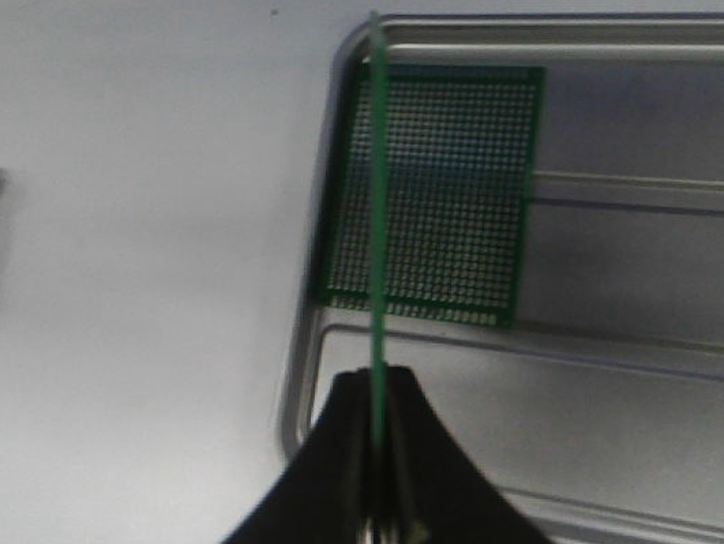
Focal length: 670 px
is point <296, 74> nearer to camera compared to point <701, 40> -> No.
Point <197, 431> — depth (centimetres)? Number only. -> 21.8
how far away is point <8, 391> from the camera in this shot
Use centimetres. Number only. -> 23.9
Tell me how far into the scene point <344, 109> sits, measured from the camera. Use centimetres. Number only. -> 21.7
Find the real distance, not the image one, between point <344, 109> and point <115, 202>. Use centimetres. Number only. -> 9.0
